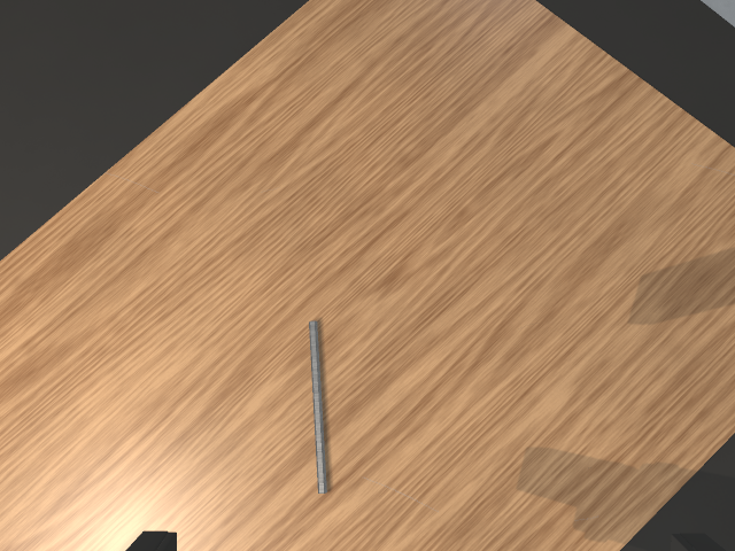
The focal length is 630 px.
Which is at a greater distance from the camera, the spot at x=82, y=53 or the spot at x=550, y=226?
the spot at x=82, y=53

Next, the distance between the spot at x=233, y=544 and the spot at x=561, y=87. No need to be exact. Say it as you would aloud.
twenty-three centimetres

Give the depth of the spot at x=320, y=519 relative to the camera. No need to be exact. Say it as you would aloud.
twenty-three centimetres

